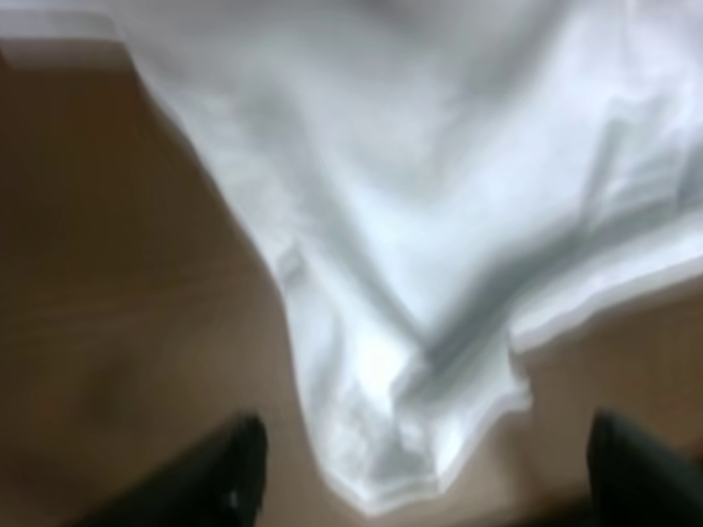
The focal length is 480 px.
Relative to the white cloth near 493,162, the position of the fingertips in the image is lower.
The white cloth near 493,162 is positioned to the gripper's right.
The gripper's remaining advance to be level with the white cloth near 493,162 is 0.15 meters.
